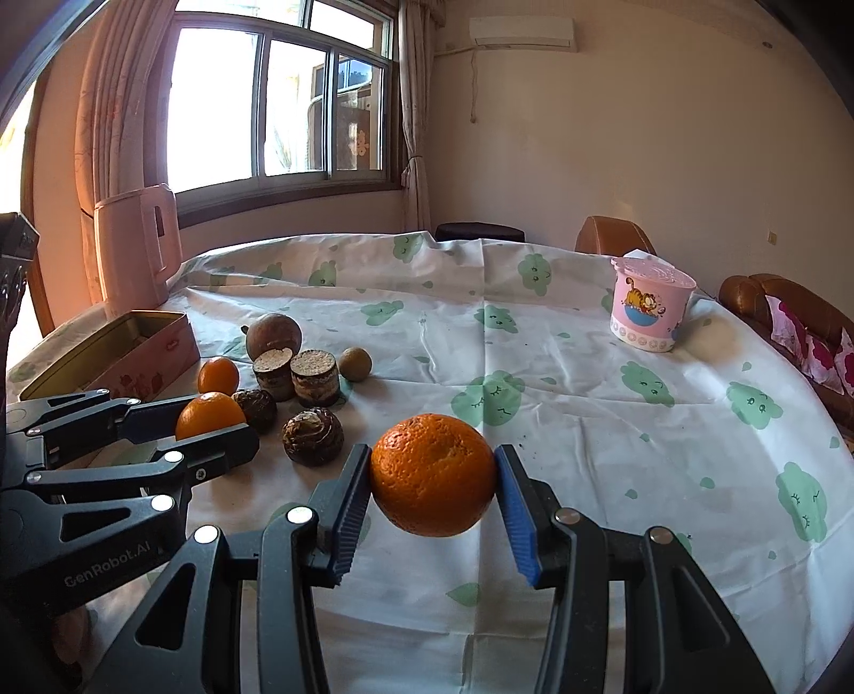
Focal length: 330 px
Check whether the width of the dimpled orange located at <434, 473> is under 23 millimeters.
no
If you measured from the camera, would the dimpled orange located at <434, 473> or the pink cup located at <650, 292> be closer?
That's the dimpled orange.
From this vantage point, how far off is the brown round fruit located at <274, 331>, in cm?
It's about 23.1 centimeters away.
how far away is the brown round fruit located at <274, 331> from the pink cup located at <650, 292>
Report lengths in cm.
approx 34.8 centimeters
